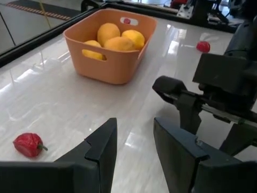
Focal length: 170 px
Give me the range from the camera to the orange basket at (x=107, y=59). In cm, please.

~29.9 cm.

Give me the range from the camera to point (x=121, y=68). In cm, please.

~31.1 cm.

Give me the range from the camera to point (x=248, y=77). In cm, please.

~17.1 cm.

Give me the range from the camera to point (x=139, y=119). In cm, please.

~28.7 cm.

Give me the range from the camera to point (x=125, y=82). In cm, please.

~35.7 cm.

Give me the range from the camera to point (x=105, y=130). In cm, please.

~8.5 cm.

From the camera, how far is point (x=40, y=119) (cm)?

~26.3 cm.

